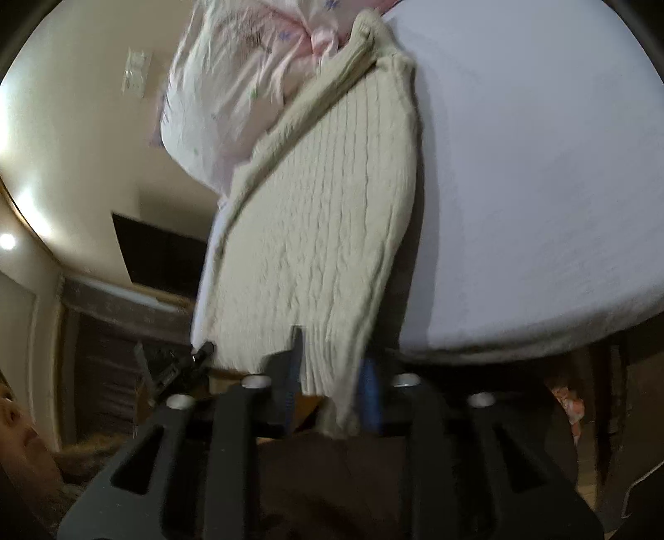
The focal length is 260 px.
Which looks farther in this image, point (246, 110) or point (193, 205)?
point (193, 205)

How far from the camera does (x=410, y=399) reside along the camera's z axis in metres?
0.076

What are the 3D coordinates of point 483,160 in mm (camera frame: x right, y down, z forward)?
(79, -64, 108)

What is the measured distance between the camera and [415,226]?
0.138m

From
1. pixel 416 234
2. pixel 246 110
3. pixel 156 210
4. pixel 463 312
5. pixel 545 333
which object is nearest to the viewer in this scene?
pixel 545 333

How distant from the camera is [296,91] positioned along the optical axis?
1.217ft

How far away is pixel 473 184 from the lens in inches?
4.37

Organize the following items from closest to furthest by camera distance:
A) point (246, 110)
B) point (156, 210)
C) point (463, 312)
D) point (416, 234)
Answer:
point (463, 312), point (416, 234), point (246, 110), point (156, 210)

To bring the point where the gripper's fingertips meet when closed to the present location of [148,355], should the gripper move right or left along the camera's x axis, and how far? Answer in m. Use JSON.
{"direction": "left", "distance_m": 0.301}

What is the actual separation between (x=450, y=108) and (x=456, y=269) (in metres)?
0.117

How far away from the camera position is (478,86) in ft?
0.373

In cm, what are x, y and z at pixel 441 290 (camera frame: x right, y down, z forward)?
(5.1, 0.4, 11.4)

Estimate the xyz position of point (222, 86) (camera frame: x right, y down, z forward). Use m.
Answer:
(-0.214, -0.379, 0.360)

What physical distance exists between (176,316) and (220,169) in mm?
3575

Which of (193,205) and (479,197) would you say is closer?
(479,197)

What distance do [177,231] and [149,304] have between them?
302.8 centimetres

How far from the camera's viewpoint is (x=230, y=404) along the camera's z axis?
7.2 centimetres

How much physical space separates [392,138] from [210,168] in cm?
58.7

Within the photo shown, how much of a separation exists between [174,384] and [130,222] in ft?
3.276

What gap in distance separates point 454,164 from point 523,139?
4.5 cm

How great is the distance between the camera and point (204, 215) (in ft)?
3.413

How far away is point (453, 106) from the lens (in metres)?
0.130

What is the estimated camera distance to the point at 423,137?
14.9 cm

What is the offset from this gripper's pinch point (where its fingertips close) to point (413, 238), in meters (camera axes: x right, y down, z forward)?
(0.044, -0.061, 0.008)

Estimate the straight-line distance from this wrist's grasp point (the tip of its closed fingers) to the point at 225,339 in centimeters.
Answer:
23.8

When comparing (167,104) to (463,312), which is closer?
(463,312)

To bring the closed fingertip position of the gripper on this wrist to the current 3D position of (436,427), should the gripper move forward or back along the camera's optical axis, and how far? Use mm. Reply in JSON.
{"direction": "back", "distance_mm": 68}
